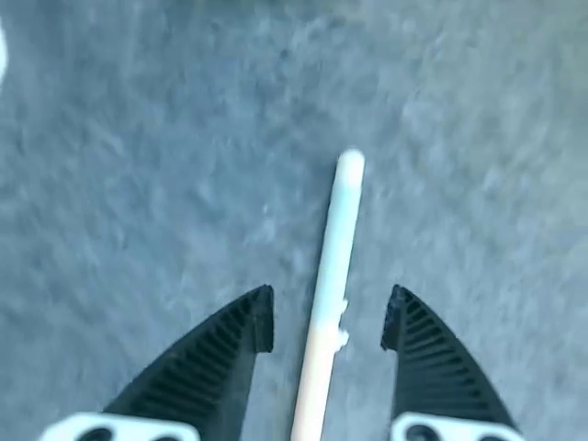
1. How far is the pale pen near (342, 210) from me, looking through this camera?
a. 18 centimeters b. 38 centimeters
a. 18 centimeters
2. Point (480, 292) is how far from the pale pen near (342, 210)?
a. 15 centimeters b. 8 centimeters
b. 8 centimeters
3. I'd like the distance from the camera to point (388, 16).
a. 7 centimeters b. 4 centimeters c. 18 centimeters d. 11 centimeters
c. 18 centimeters
